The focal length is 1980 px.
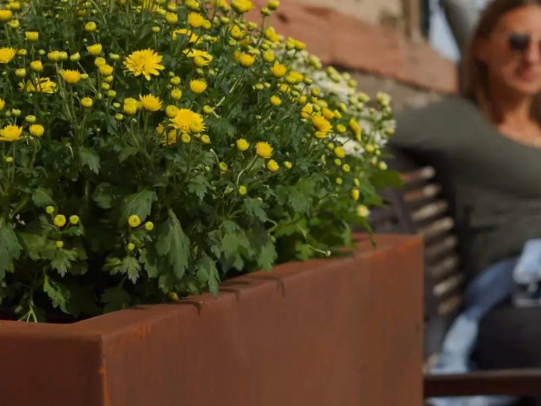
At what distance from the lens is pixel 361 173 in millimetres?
3978

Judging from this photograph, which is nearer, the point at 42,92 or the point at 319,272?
the point at 42,92

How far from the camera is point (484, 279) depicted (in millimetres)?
6761

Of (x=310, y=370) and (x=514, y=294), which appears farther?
(x=514, y=294)

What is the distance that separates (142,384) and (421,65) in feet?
29.3

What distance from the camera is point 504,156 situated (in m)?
7.50

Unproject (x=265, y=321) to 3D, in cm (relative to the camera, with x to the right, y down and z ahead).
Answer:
(-1, 18, 302)

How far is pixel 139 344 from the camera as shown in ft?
7.81

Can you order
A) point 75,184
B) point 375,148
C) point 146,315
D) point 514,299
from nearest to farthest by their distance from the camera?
point 146,315, point 75,184, point 375,148, point 514,299

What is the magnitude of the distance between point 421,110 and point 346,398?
4.07m

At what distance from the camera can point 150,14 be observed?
308 cm

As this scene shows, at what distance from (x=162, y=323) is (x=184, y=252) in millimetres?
208

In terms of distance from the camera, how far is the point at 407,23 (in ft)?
36.6

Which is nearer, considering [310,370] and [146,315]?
[146,315]

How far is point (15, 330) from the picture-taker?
7.65 feet

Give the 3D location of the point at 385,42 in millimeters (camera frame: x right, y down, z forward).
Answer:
(558, -778, 9654)

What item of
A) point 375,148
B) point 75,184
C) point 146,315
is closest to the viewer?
point 146,315

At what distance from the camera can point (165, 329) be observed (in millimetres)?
2509

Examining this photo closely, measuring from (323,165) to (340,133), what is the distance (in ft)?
0.83

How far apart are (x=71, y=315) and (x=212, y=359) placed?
286 mm

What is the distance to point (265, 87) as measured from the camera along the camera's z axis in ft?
10.2

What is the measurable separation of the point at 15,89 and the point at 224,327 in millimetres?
514

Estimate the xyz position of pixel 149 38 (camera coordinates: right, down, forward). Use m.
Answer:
(-0.18, -0.25, 3.03)
